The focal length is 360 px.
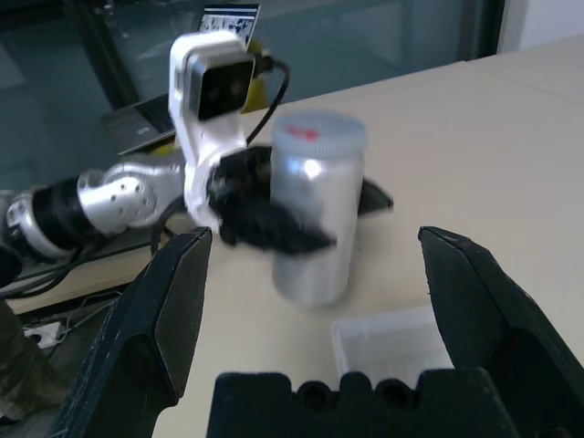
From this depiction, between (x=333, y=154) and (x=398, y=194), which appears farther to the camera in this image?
(x=398, y=194)

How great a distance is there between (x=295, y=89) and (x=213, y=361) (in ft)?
2.970

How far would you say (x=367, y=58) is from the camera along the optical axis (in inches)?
41.35

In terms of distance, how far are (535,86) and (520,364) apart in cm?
66.7

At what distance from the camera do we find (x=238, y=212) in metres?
0.221

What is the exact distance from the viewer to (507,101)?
1.809ft

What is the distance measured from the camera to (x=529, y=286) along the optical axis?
271 mm

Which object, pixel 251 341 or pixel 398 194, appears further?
pixel 398 194

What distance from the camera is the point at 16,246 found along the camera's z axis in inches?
11.04

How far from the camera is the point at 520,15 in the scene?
123.5cm

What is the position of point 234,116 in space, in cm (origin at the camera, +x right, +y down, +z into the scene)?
(-3.6, -7.1, 25.0)

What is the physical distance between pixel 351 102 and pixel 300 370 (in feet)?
1.765

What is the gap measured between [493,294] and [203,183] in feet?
0.646

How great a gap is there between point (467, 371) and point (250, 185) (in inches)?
7.15

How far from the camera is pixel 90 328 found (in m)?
1.093

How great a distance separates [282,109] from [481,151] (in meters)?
0.375

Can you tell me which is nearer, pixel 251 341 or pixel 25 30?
pixel 251 341

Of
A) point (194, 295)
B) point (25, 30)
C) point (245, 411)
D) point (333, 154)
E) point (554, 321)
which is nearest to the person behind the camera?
point (245, 411)

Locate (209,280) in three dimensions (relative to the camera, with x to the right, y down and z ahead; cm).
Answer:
(-7.3, 5.8, 33.7)

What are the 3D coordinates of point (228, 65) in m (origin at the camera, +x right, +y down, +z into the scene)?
(-0.035, -0.092, 0.216)

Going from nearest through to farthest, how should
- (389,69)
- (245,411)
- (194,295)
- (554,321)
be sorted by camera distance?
1. (245,411)
2. (194,295)
3. (554,321)
4. (389,69)

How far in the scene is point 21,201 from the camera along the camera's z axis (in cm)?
27.9

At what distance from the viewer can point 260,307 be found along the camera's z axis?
11.77 inches
